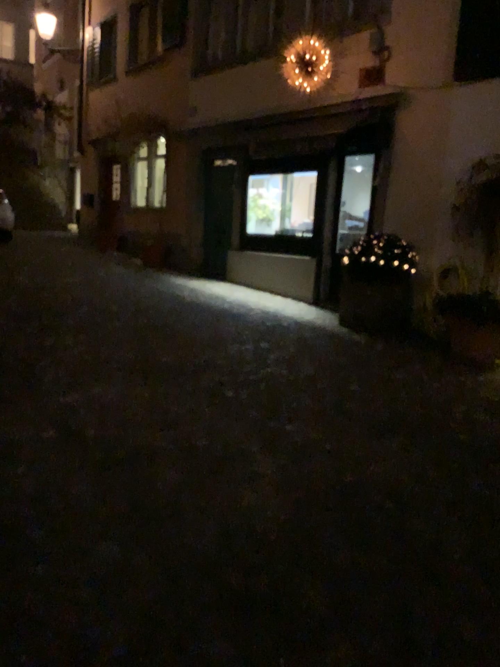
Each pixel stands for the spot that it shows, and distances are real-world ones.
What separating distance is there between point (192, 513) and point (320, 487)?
693 millimetres

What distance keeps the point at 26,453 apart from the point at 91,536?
33.6 inches

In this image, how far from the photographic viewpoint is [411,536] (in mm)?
2430

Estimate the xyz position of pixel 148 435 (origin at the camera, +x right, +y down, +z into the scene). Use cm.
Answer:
(-59, 64, 329)

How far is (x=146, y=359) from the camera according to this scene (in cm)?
471

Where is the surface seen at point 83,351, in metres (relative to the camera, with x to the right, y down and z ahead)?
(-1.41, 0.22, 4.77)

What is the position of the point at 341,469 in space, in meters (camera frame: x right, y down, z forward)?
(0.50, 0.78, 3.05)

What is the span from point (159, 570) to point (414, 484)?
1440 millimetres

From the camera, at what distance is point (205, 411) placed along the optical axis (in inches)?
147

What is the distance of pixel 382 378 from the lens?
480 cm

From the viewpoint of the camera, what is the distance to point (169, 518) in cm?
247

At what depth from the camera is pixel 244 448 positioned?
3.22m

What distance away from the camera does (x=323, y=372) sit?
15.8 ft

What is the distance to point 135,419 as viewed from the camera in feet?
11.5

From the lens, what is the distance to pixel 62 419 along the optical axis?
342 centimetres
